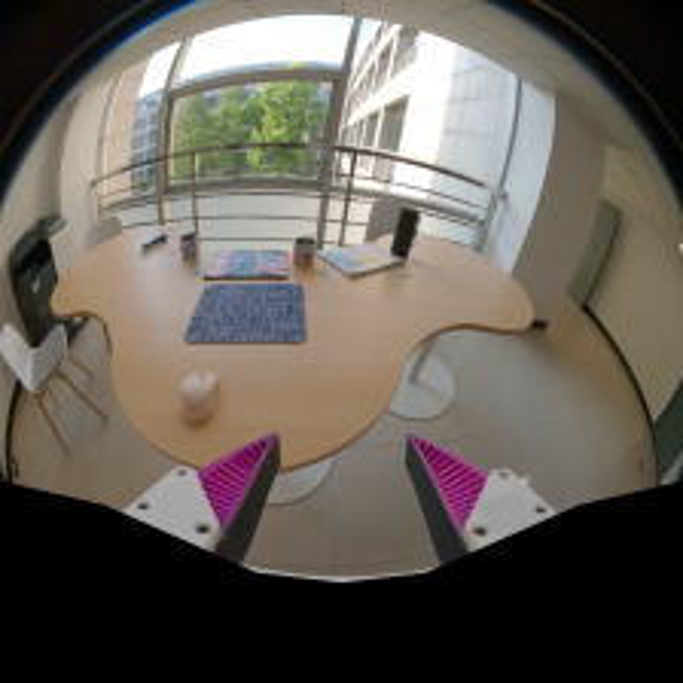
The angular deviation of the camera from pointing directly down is 48°.
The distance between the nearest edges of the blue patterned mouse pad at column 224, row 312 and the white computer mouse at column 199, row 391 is 126 mm.
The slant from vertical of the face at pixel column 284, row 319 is 89°.
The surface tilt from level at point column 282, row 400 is 0°.
